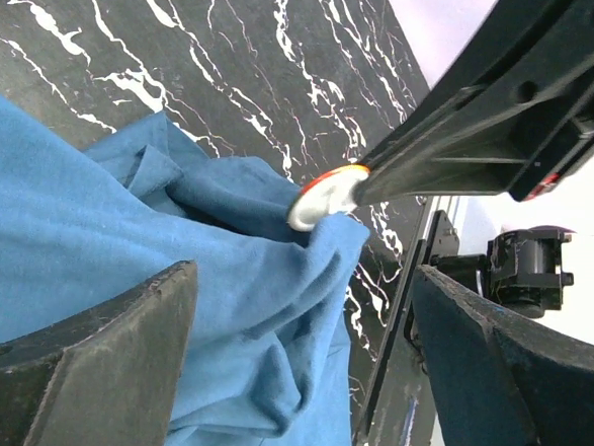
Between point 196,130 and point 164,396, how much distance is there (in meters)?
0.202

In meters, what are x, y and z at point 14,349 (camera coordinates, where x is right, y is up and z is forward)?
(-0.050, -0.022, 0.078)

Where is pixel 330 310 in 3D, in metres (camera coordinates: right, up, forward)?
(0.021, -0.054, 0.271)

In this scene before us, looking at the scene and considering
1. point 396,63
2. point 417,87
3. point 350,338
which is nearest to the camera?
point 350,338

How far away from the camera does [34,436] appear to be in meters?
0.065

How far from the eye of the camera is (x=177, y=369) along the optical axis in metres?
0.132

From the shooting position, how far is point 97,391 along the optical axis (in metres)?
0.083

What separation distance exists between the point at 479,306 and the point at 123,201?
15.1cm

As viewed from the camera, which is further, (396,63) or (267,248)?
(396,63)

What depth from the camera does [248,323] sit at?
0.174 meters

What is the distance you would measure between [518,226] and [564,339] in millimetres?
788

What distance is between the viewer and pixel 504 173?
0.210 m

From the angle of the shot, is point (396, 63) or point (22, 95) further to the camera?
point (396, 63)

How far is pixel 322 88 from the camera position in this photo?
0.408 meters

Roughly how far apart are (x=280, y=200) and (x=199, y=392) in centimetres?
11.2

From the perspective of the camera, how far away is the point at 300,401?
23.9cm

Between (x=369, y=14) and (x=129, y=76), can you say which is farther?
(x=369, y=14)

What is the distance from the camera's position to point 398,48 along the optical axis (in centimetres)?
55.9

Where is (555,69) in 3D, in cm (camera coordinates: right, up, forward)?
(9.5, 5.6, 15.5)

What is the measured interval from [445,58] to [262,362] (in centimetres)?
53.7

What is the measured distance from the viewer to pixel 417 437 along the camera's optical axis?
0.459 m

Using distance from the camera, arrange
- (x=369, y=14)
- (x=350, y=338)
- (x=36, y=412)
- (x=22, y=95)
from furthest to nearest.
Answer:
1. (x=369, y=14)
2. (x=350, y=338)
3. (x=22, y=95)
4. (x=36, y=412)

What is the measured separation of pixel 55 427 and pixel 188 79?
25.6 cm
